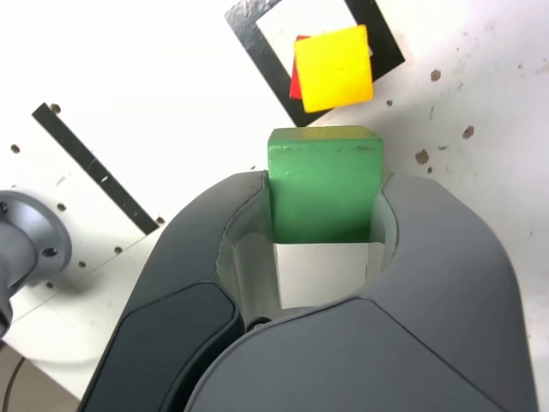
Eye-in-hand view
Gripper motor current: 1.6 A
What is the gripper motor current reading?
The gripper motor current reads 1.6 A.

i need the depth for the point at (19,309)
Roughly 407 mm.

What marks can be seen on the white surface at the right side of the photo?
The white surface has scattered small brownish spots or holes.

what is distance of the green cube at (324,183) to the camera
I'd estimate 106 mm.

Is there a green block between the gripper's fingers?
Yes, a green block sits between the gripper's fingers.

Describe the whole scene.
A dark grey gripper reaches over a white work surface, with a green block between its fingers. Beyond it, a yellow block sits over something red, near a black square outline. On the left are a black strip and part of a grey, rounded metal object.

